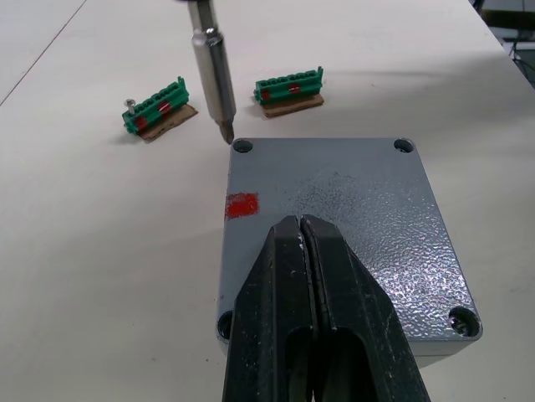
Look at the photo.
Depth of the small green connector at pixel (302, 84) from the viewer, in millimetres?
219 millimetres.
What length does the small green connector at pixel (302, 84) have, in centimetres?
4.7 centimetres.
